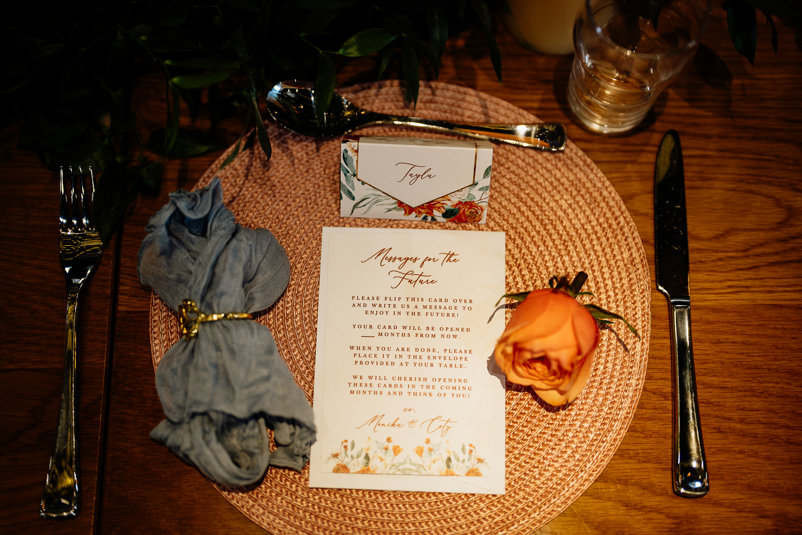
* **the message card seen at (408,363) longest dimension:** 17.1 centimeters
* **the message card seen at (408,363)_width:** 11.7 centimeters
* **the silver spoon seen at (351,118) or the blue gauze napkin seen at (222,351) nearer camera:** The blue gauze napkin
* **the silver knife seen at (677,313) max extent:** 24.6 centimeters
